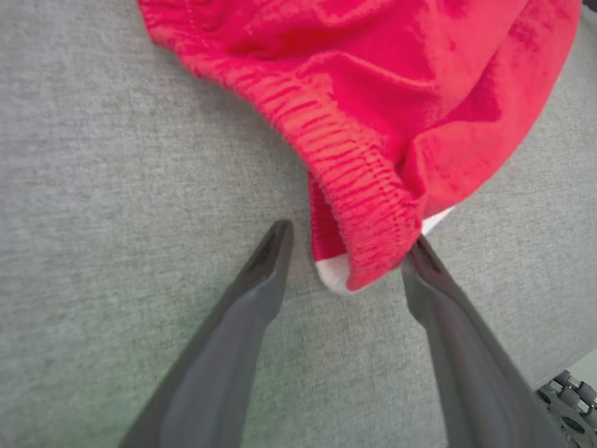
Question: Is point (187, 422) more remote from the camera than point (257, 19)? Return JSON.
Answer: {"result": false}

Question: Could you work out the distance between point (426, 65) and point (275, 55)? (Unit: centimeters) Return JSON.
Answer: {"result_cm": 4.6}

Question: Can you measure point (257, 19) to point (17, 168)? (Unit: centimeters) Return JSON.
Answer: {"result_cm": 7.4}

